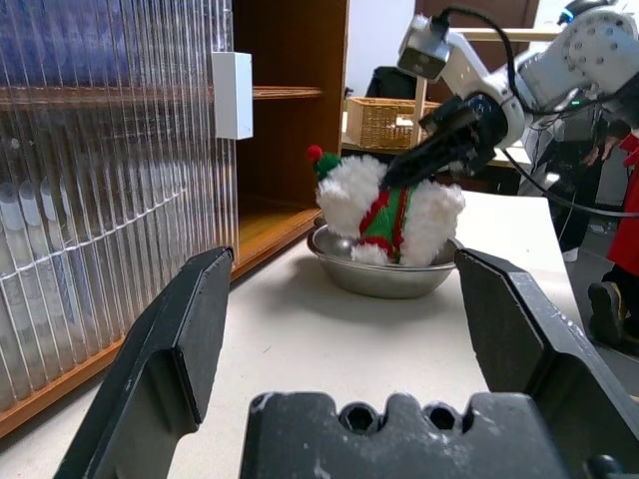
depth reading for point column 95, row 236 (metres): 0.221
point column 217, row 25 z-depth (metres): 0.273
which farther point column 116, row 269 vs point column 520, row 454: point column 116, row 269
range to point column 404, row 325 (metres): 0.302
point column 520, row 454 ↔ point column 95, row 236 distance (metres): 0.231
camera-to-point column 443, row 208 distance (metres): 0.332
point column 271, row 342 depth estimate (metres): 0.278
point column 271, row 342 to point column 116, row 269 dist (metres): 0.113
